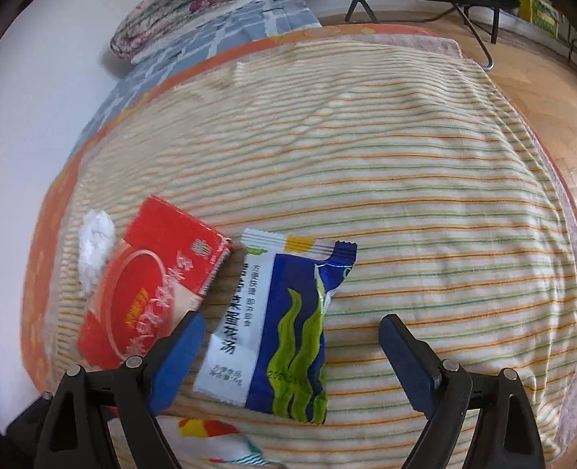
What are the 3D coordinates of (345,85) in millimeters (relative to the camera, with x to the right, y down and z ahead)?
(52, -138, 185)

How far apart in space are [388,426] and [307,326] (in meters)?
0.074

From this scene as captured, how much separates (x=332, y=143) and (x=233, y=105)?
0.398 ft

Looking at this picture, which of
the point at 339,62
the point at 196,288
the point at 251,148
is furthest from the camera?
the point at 339,62

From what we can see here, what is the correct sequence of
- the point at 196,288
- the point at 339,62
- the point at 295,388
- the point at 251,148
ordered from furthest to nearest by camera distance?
the point at 339,62 → the point at 251,148 → the point at 196,288 → the point at 295,388

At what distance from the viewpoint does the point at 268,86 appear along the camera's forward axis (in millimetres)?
212

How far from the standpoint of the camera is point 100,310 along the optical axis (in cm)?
12.2

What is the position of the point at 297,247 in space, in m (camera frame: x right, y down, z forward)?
(0.004, 0.007, 0.124)

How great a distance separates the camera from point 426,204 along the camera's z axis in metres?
0.128

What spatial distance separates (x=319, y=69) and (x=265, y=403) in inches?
10.91

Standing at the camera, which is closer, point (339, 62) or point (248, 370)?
point (248, 370)

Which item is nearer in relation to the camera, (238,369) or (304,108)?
(238,369)

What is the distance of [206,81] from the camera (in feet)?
0.836

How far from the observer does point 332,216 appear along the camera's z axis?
0.463 feet

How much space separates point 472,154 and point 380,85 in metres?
0.102

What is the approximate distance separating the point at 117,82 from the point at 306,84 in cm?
131.1

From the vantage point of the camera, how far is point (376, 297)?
11.7 centimetres

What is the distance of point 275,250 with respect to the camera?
121mm

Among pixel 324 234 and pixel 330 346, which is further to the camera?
pixel 324 234

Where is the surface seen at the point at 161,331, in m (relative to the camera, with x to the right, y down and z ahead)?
(-0.075, 0.056, 0.118)

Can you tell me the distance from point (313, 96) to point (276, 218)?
0.124 metres

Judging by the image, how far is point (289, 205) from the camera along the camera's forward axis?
151 millimetres

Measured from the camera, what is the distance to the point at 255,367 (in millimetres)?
103
